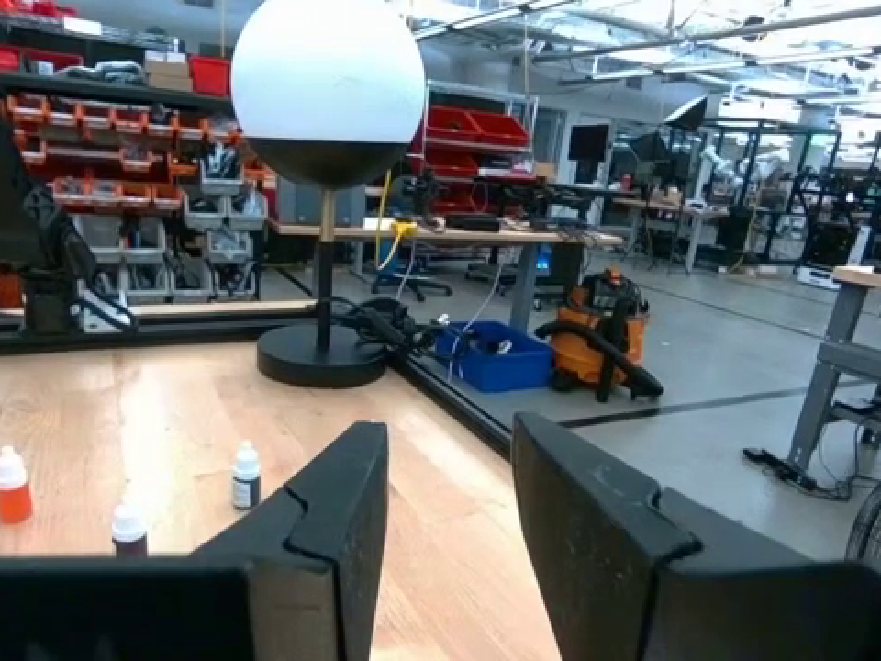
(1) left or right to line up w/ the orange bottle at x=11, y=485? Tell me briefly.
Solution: From the hand's current position, the orange bottle at x=11, y=485 is to the left.
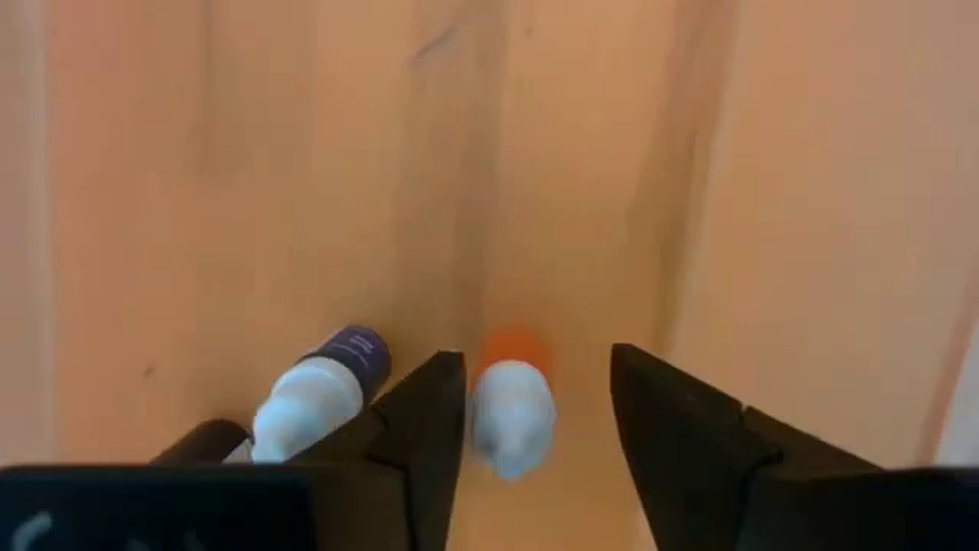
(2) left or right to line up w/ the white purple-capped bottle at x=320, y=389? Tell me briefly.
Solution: From the hand's current position, the white purple-capped bottle at x=320, y=389 is to the left.
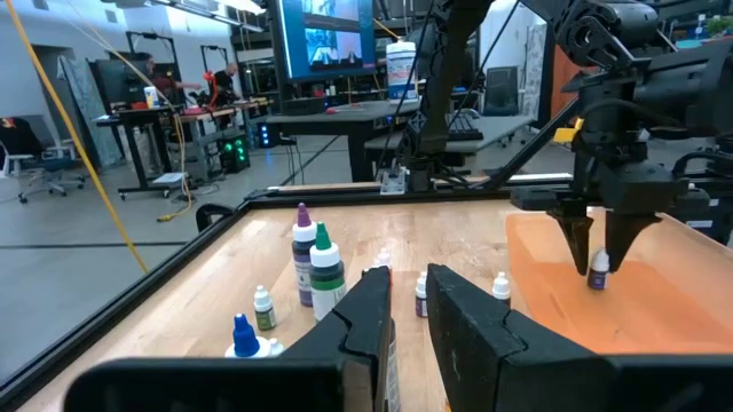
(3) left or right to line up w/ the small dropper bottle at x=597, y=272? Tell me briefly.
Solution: From the hand's current position, the small dropper bottle at x=597, y=272 is to the right.
